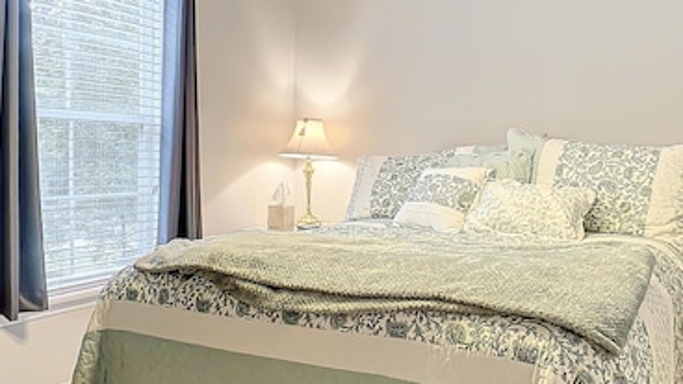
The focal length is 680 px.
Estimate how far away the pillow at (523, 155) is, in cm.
319.1
